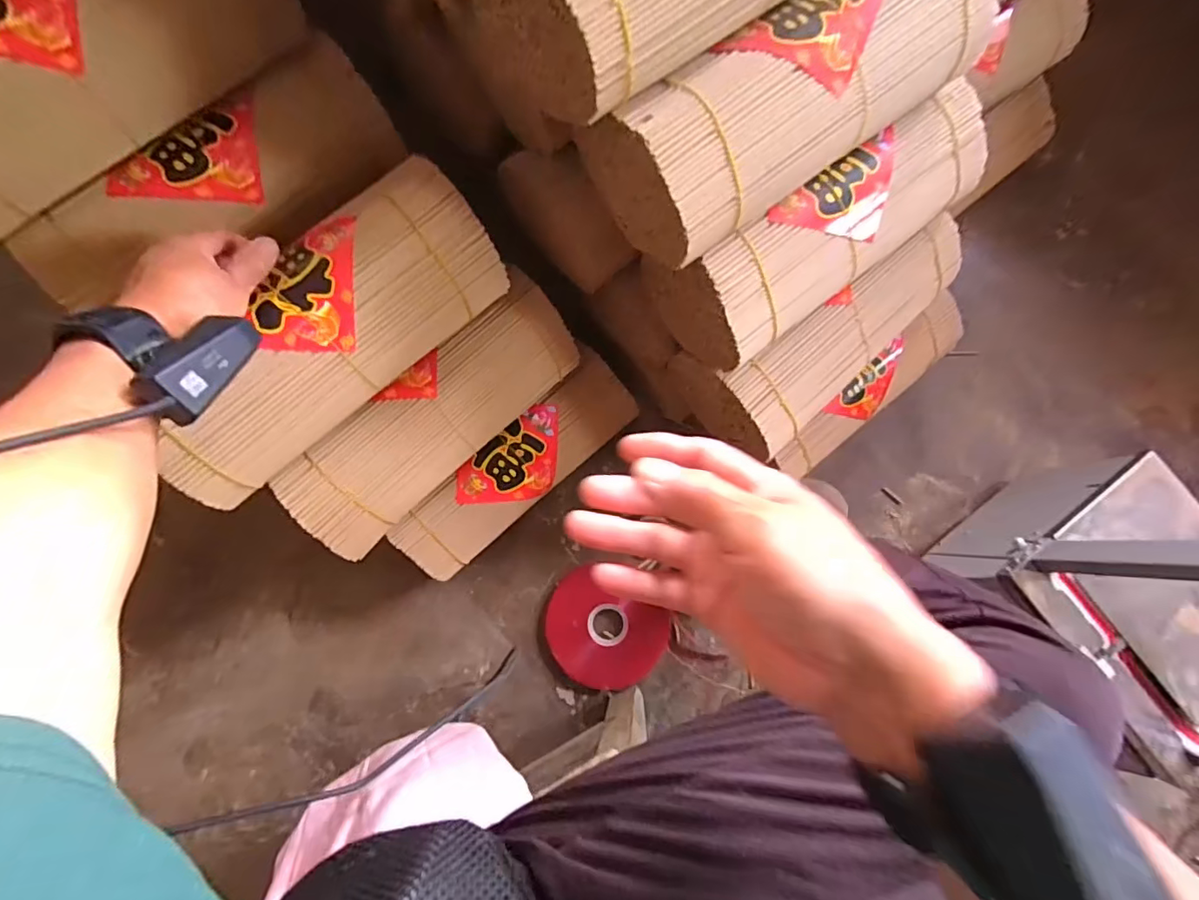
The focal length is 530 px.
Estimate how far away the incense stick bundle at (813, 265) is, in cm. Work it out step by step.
Endpoints: (663, 324), (985, 134)
Real size ≈ 36.1 cm
Size in the image = √((985 − 663)² + (324 − 134)²) = 374 px
Distance = focal length × real size / size in the image = 530 × 36.1 / 374 = 51.2 cm
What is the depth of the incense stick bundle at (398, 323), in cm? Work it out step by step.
Endpoints: (161, 475), (479, 222)
Real size ≈ 35.0 cm
Size in the image = √((479 − 161)² + (475 − 222)²) = 406 px
Distance = focal length × real size / size in the image = 530 × 35.0 / 406 = 45.7 cm
